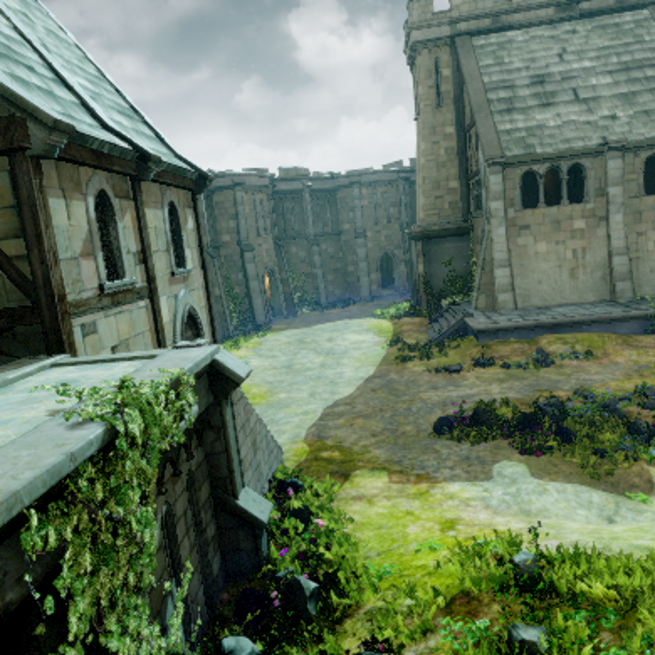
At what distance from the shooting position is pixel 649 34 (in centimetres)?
2699

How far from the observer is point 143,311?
12.4 metres

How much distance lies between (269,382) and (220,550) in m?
12.3

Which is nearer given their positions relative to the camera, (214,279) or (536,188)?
(536,188)

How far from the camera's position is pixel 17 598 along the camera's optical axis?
12.0 feet

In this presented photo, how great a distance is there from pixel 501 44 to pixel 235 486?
27.9m

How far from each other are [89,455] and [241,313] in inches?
1265

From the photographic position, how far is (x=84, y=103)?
38.9ft

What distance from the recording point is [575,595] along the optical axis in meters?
6.35

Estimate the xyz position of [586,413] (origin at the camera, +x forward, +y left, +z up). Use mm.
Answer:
(13956, -6561, -2209)

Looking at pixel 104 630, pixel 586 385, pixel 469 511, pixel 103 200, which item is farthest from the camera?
pixel 586 385

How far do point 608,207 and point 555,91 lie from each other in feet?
20.8

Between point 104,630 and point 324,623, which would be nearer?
point 104,630

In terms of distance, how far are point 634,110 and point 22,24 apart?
24.1 m

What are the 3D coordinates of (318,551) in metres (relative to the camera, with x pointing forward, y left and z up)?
(8.73, 0.17, -3.67)

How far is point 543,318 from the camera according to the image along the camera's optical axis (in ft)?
72.2

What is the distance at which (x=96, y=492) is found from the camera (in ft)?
14.8

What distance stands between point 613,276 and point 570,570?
20.2 m

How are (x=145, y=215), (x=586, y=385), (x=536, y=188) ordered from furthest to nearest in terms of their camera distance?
(x=536, y=188) → (x=586, y=385) → (x=145, y=215)

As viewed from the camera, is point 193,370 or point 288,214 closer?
point 193,370

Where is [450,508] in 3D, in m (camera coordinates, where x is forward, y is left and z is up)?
(10.27, -2.32, -3.44)

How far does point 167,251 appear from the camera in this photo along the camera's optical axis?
14.2m

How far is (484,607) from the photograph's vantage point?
657 cm
